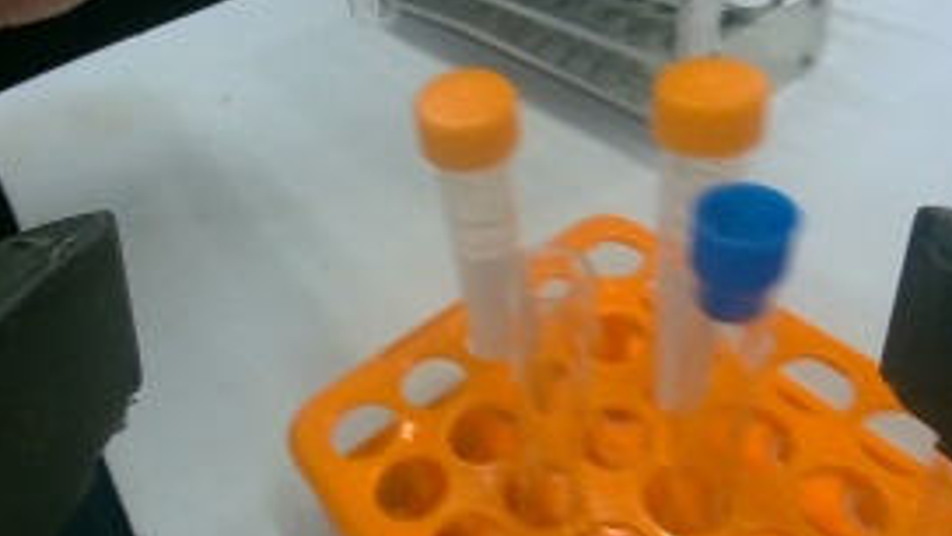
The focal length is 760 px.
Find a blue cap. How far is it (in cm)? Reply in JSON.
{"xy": [747, 215], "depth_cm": 11.9}
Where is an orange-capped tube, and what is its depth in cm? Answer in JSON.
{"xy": [708, 110], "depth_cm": 13.5}
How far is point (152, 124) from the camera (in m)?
0.443
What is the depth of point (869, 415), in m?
0.175
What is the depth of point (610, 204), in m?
0.321
